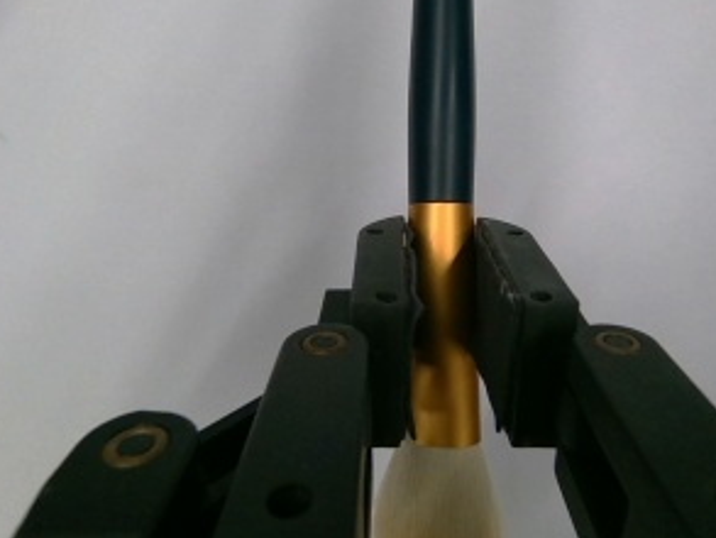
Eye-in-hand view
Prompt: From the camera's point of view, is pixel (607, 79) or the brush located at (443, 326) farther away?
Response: pixel (607, 79)

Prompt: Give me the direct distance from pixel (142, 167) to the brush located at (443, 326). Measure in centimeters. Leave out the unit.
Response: 11.9

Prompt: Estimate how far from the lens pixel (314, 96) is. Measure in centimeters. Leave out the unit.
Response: 16.4

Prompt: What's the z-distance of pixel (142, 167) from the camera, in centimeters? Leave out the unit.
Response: 16.9

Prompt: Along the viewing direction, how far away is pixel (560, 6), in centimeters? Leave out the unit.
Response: 15.6

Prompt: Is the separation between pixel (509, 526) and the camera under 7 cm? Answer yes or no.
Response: no

